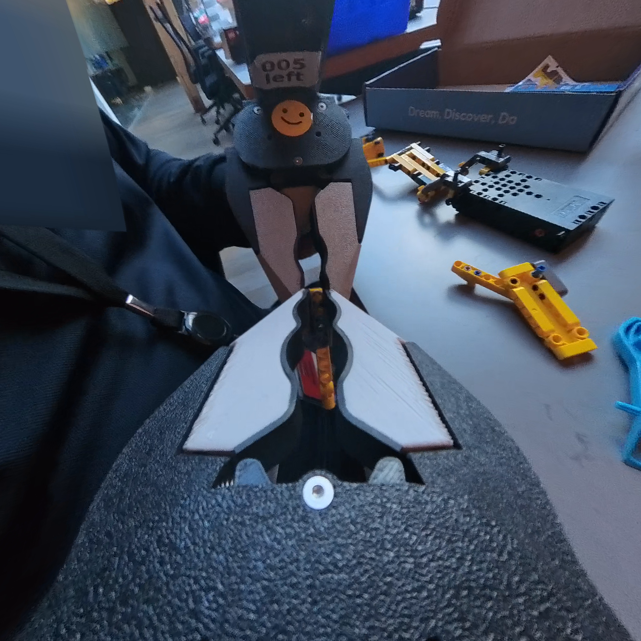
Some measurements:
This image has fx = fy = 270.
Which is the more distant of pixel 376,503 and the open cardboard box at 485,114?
open cardboard box at 485,114
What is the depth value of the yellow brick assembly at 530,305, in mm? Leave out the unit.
188
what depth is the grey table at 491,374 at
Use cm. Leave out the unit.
18.0
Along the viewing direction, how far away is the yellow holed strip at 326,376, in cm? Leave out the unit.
15.7
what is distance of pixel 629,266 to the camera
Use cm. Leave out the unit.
20.8
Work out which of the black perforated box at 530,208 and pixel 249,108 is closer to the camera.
pixel 249,108
